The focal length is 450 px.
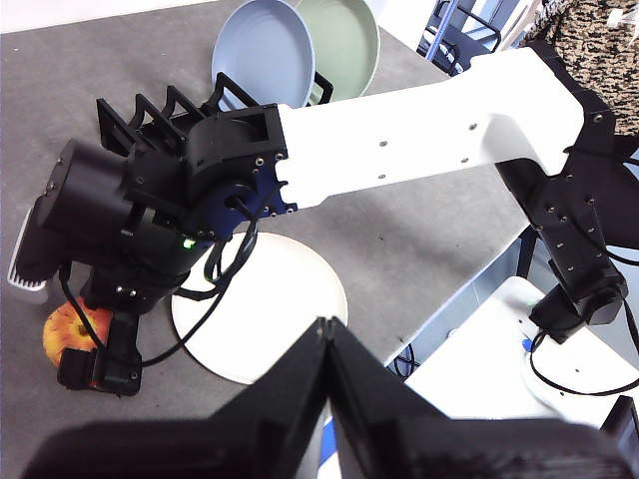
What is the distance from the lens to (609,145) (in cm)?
36.0

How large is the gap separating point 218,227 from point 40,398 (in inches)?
10.16

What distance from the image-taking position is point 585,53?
1454 mm

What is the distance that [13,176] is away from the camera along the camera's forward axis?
1.839ft

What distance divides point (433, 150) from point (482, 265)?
15.70 inches

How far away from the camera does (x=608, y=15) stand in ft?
4.586

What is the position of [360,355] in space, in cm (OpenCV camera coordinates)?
(0.8, 2.6, 10.3)

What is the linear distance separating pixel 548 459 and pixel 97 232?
321 mm

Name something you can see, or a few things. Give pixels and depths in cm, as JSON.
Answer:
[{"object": "apple", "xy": [70, 327], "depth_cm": 40.4}, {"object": "plate", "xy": [291, 310], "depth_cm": 53.7}]

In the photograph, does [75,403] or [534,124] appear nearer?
[534,124]

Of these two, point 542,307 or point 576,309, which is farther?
point 542,307

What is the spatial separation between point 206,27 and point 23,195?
1.638 ft

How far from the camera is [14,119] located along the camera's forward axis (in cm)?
61.5

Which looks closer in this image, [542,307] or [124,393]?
[124,393]

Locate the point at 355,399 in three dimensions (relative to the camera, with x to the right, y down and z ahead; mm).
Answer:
(5, 30, 84)

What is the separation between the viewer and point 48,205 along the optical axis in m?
0.303

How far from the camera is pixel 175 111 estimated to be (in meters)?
0.685

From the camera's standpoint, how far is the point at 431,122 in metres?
0.306
